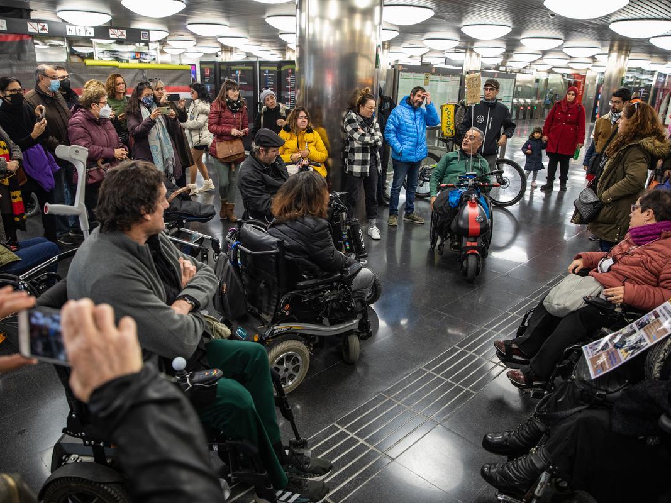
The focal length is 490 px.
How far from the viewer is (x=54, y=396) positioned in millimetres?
2990

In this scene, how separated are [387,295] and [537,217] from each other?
3.84 meters

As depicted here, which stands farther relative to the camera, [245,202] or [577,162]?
[577,162]

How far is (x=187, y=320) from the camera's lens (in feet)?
6.39

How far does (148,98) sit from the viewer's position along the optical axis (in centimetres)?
545

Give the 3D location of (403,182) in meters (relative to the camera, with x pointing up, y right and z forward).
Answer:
(0.92, 0.90, 6.56)

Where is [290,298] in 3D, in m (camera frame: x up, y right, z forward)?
(-0.29, -0.28, 3.06)

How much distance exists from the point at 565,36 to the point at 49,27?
11885 millimetres

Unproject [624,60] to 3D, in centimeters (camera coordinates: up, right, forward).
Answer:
(612, 923, 1584)

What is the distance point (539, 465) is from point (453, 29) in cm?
1296

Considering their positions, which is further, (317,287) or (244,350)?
(317,287)

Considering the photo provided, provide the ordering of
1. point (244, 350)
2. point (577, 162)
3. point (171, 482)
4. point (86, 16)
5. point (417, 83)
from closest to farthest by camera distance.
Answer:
point (171, 482)
point (244, 350)
point (417, 83)
point (86, 16)
point (577, 162)

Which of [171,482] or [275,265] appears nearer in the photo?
[171,482]

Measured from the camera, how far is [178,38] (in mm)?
17528

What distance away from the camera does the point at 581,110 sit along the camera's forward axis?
8334mm

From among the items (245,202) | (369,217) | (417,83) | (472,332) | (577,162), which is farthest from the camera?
(577,162)

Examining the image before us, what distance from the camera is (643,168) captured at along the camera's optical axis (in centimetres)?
440

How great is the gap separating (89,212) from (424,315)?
3977 millimetres

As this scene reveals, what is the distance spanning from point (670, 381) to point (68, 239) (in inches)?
223

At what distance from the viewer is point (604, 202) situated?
454cm

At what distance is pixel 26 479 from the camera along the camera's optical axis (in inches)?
92.1

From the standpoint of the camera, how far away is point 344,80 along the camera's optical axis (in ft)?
20.1

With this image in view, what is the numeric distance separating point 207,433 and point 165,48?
2418cm
